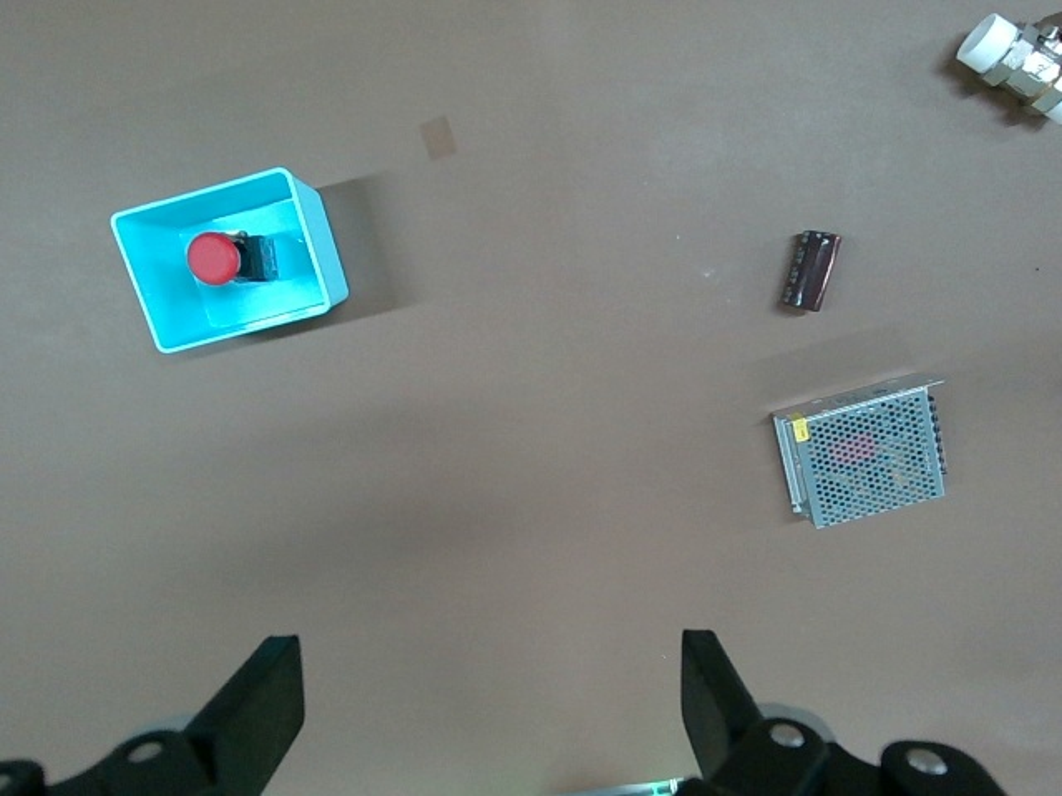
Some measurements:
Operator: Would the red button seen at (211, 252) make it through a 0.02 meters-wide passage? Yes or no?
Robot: No
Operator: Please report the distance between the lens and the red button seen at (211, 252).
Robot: 0.468 meters
